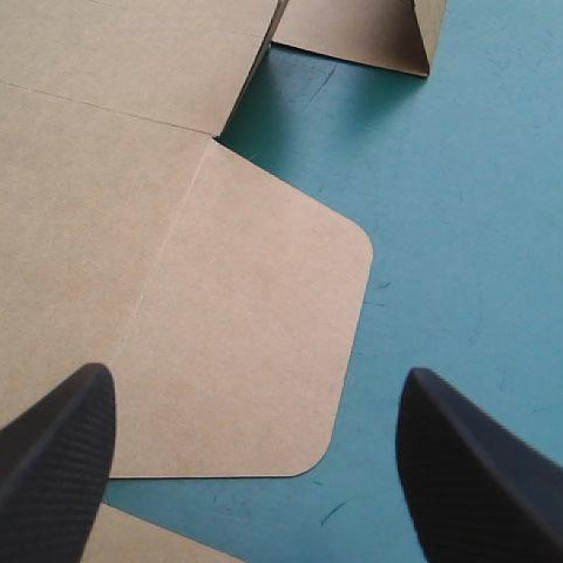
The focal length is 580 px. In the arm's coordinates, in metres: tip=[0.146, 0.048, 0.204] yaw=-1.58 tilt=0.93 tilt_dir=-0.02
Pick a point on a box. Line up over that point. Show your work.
Box: pixel (241, 340)
Going straight down, the gripper lands at: (246, 509)
Error right in the image ≈ -0.004 m
Error up in the image ≈ 0.069 m
Image right, in the arm's axes = (cos(yaw), sin(yaw)) = (cos(-1.58), sin(-1.58)) = (-0.009, -1.000)
Image up, in the arm's axes = (-sin(yaw), cos(yaw)) = (1.000, -0.009)
Move = error right * image right + error up * image up = -0.004 * (-0.009, -1.000) + 0.069 * (1.000, -0.009) = (0.069, 0.003) m
New position = tip + move = (0.146, 0.048) + (0.069, 0.003) = (0.215, 0.051) m
Length of the move = sqrt(0.069^2 + 0.003^2) = 0.069 m
Already lined up (within 0.02 m)? 0.069 >= 0.02, so no
